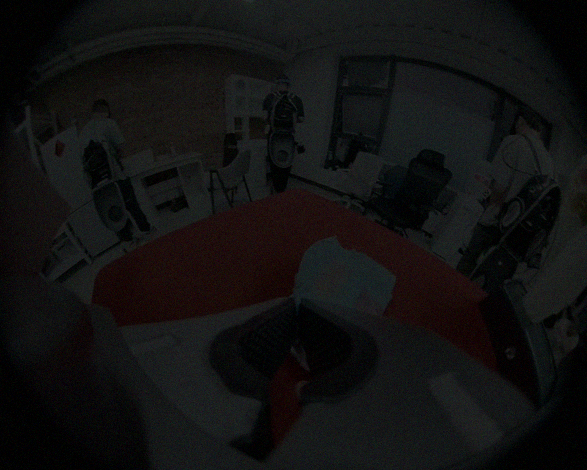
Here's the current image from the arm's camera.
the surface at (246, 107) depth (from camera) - 1.74 m
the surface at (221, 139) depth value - 2.00 m
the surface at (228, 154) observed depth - 2.03 m
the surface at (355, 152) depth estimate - 2.30 m
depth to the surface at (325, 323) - 0.08 m
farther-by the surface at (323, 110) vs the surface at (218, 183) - 0.54 m
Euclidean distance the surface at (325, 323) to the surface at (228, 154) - 2.63 m
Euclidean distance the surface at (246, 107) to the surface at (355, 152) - 2.07 m
